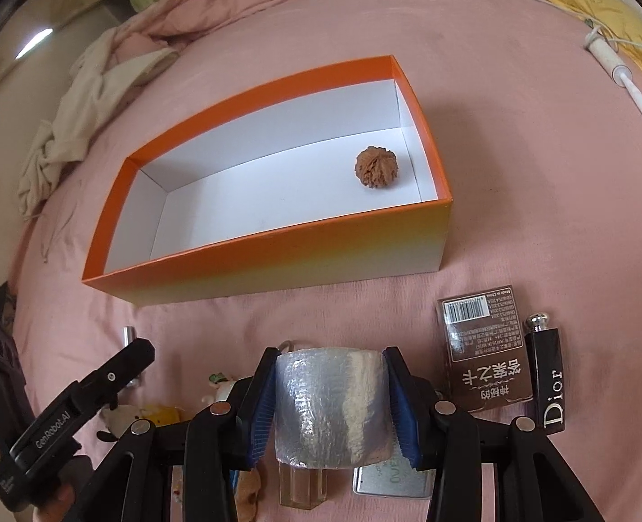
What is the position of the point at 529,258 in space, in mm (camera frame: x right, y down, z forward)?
(113, -4, 120)

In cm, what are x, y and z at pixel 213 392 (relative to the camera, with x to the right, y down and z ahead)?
(-6.9, 8.1, 15.1)

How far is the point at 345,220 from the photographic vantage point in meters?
0.093

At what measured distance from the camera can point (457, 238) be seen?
13.9cm

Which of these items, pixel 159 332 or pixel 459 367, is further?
pixel 159 332

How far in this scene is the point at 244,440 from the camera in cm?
6.2

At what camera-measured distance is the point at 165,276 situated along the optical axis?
0.446ft

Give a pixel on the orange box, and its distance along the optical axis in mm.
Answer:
(259, 257), 117 mm

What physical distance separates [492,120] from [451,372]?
18.2 centimetres

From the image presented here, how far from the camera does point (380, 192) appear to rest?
0.167m

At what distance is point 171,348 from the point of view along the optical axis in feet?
0.572

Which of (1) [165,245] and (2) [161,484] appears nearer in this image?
(2) [161,484]

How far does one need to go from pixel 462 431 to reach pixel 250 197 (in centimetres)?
19.6

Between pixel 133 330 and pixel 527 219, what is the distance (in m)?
0.301

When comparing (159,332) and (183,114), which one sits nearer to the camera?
(159,332)

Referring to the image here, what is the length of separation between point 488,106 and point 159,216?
1.017 feet

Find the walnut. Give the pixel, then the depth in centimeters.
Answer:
[374, 166], 15.8 centimeters

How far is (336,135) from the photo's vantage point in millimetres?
198

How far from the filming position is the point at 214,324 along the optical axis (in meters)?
0.169
